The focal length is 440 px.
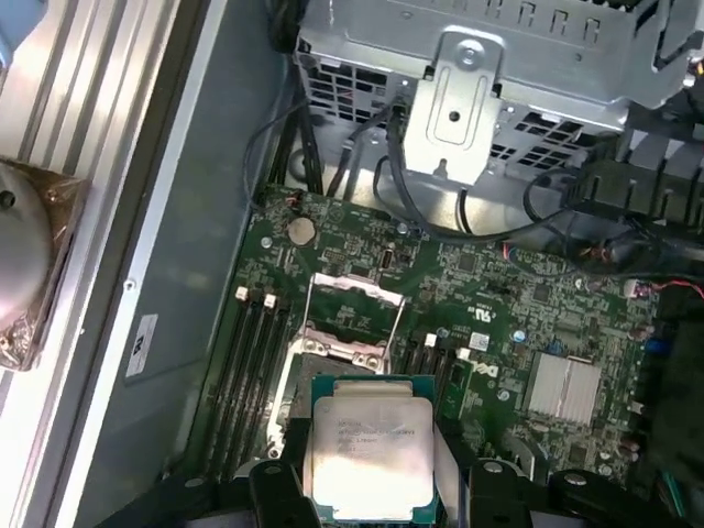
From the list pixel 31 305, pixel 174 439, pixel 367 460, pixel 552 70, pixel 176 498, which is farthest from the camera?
pixel 31 305

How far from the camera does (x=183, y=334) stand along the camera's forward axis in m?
0.258

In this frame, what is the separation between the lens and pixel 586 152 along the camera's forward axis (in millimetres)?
279

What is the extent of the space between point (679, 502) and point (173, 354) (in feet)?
1.064

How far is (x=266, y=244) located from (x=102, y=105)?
0.186 meters

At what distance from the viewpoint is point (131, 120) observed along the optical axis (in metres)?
0.354

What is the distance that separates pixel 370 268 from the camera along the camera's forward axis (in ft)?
1.050

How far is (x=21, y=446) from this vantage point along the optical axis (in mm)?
340

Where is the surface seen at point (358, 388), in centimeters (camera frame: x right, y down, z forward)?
(0.3, 4.4, 16.1)

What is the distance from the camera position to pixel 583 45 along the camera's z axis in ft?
0.801

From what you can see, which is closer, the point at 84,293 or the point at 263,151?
the point at 263,151

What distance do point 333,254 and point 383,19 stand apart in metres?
0.154

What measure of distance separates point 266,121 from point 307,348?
163mm

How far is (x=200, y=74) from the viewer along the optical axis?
177 millimetres

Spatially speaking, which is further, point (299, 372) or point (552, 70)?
point (299, 372)

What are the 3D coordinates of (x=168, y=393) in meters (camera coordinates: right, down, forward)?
(-0.108, 0.075, 0.261)

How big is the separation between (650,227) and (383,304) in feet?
0.565

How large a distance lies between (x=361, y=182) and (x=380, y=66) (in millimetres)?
102

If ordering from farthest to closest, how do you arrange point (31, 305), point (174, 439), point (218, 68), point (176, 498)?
point (31, 305) → point (174, 439) → point (218, 68) → point (176, 498)

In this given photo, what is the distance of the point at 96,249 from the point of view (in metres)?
0.349

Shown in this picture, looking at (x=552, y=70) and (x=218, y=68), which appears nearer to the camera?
(x=218, y=68)

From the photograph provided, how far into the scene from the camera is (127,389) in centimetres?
20.6

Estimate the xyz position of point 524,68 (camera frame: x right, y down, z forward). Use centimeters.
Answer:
(9.9, -11.3, 24.5)
